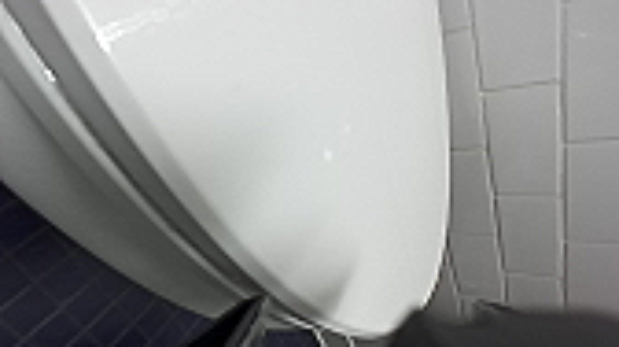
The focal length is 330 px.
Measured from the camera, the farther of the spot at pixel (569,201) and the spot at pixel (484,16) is the spot at pixel (569,201).
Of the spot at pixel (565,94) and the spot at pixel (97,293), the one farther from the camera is the spot at pixel (97,293).
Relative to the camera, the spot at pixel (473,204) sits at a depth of 51.2 cm.
